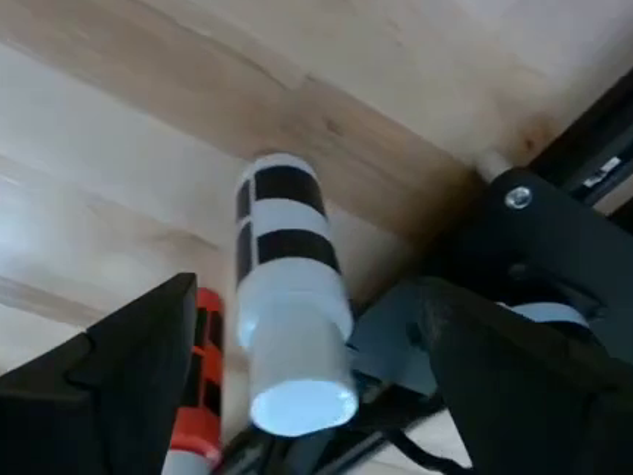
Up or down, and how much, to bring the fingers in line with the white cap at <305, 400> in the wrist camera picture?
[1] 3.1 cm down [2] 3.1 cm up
1
